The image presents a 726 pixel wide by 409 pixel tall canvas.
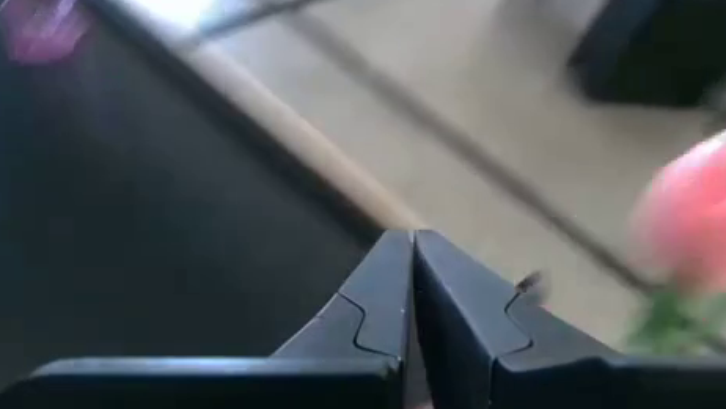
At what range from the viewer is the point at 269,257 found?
0.44 metres

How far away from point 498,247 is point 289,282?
1.23 metres

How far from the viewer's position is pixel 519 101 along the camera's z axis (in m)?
2.03

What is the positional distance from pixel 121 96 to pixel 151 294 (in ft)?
0.72

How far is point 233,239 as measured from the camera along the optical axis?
17.29 inches

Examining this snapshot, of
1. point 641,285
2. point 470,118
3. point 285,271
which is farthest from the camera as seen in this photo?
point 470,118

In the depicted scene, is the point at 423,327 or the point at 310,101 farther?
the point at 310,101

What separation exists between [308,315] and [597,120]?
1995 millimetres

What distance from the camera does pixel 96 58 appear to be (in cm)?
52.4

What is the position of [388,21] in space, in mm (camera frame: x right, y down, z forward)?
(112, -791, 2158)

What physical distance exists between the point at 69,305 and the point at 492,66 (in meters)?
2.02

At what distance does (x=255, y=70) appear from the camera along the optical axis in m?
1.78

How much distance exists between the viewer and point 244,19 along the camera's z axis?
6.366 feet

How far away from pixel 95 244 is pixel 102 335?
3.02 inches

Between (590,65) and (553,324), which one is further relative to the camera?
(590,65)

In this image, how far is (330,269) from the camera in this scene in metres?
0.45

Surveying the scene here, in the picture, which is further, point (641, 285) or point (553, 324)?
point (641, 285)

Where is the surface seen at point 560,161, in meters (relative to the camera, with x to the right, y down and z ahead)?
(0.727, -0.161, 1.865)

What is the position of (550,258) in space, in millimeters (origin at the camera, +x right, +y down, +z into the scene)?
(581, 165, 1585)

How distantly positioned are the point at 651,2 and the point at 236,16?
5.043 feet

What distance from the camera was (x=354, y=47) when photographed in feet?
6.52

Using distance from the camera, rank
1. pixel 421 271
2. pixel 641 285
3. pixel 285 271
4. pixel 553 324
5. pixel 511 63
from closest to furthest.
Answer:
pixel 553 324
pixel 421 271
pixel 285 271
pixel 641 285
pixel 511 63

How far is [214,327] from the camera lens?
0.39 meters
